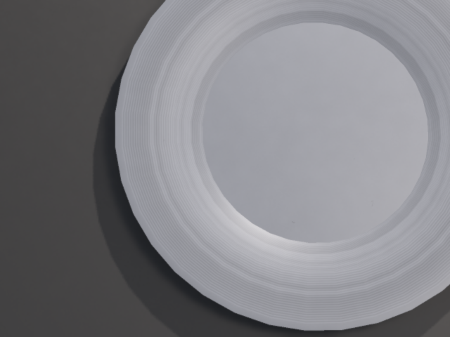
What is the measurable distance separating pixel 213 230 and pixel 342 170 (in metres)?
0.071

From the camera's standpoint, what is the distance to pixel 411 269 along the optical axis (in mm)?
474

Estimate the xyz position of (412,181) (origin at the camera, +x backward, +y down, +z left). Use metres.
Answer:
(-0.489, 0.006, -0.092)

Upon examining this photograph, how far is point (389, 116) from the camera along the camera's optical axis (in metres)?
0.495

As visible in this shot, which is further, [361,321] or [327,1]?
[327,1]

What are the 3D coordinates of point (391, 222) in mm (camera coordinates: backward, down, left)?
(-485, 27, -81)

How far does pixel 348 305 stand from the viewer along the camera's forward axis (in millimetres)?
470

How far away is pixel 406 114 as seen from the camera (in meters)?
0.495

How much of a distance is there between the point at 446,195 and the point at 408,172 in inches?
0.85

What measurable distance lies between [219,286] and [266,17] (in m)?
0.138

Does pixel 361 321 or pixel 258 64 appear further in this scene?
pixel 258 64

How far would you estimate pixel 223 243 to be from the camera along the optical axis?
0.478 meters

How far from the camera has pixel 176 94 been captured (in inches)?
19.35

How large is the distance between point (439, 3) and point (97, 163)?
189 millimetres

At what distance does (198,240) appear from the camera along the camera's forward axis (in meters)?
0.477

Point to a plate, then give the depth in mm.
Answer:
[294, 154], 492 mm

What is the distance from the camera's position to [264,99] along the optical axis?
0.497 metres
